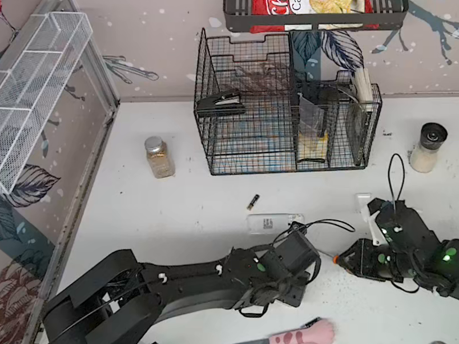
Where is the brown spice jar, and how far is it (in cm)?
(157, 152), 99.2 cm
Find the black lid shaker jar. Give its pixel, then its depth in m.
(425, 157), 1.037 m
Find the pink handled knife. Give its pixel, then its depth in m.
(318, 332), 0.801 m
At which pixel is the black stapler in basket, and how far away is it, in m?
(218, 105), 0.911 m
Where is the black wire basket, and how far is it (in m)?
(246, 108), 0.895 m
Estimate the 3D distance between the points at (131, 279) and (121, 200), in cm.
59.1
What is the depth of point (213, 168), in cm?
107.4
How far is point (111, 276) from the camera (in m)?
0.459
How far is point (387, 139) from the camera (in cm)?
113.7
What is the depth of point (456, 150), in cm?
110.8
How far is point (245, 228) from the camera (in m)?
0.952
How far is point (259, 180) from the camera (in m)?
1.061
